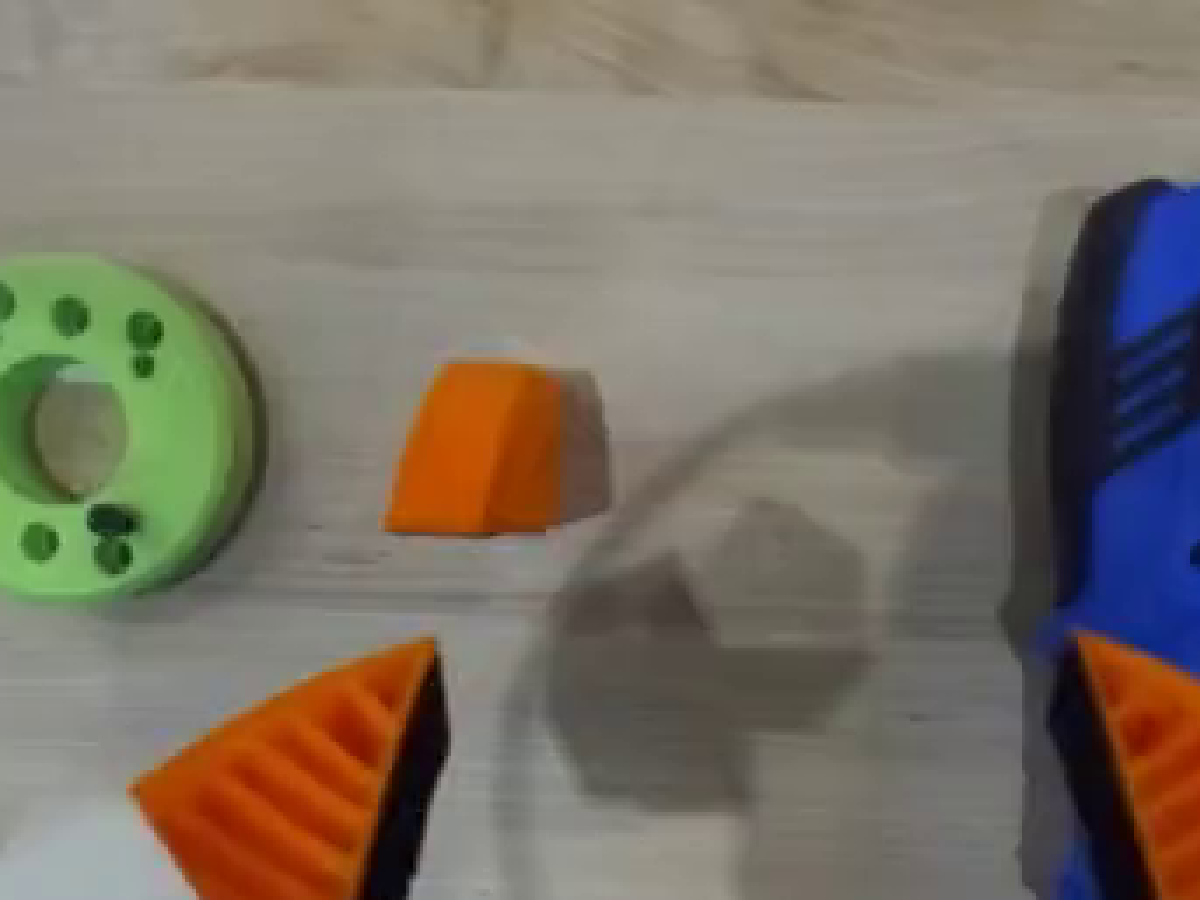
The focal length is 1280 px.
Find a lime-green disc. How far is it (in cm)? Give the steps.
Pixel: (50, 313)
Edges: (75, 257), (75, 600)
Size in pixels = 600 - 257 = 343 px
True size ≈ 8.6 cm
Distance = focal length · true size / size in pixels = 1280 · 8.6 / 343 = 32.1 cm
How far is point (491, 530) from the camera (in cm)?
26.1
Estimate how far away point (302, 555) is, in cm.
34.4
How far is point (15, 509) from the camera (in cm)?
32.4
